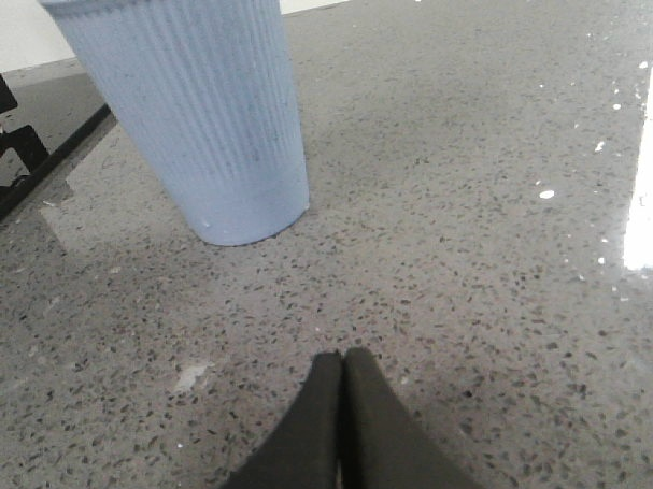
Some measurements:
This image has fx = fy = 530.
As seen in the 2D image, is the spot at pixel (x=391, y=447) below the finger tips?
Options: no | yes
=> yes
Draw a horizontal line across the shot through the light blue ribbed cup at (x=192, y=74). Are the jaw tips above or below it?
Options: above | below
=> below
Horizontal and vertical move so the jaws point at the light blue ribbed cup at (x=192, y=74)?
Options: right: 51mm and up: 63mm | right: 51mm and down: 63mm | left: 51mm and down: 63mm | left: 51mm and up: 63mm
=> left: 51mm and up: 63mm
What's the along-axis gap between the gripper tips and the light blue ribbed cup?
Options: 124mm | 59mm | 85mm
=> 85mm
